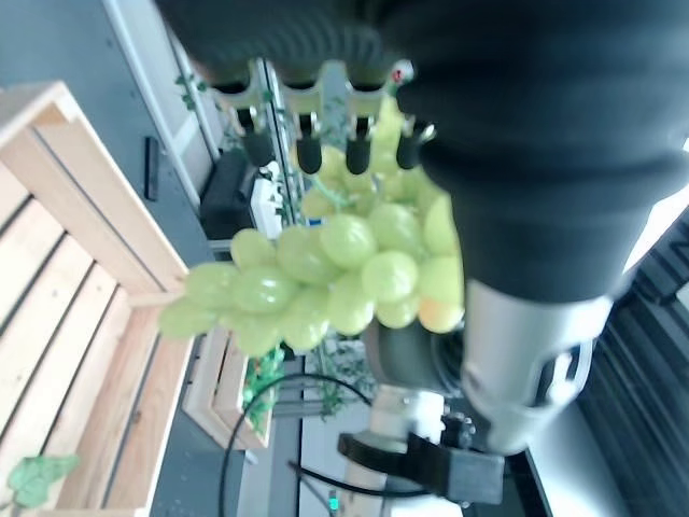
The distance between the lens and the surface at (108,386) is 44.2cm.
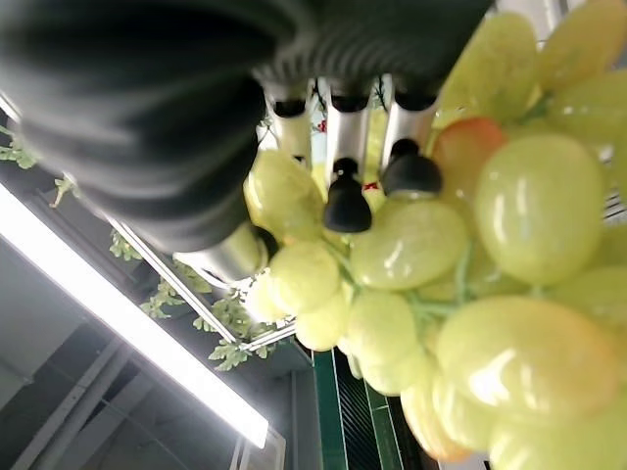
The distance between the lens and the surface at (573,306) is 7.8cm.
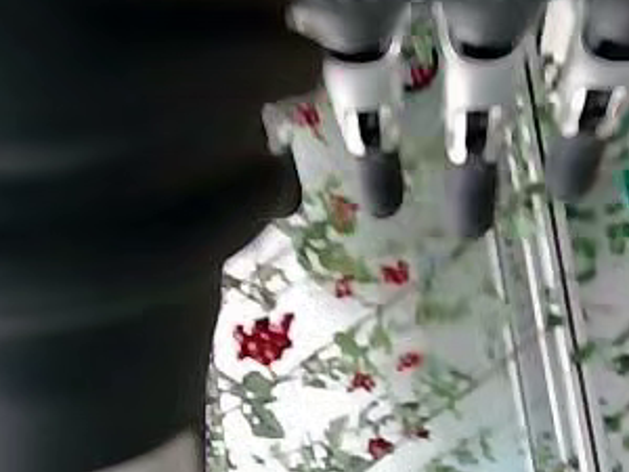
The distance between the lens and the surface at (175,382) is 7.5cm.
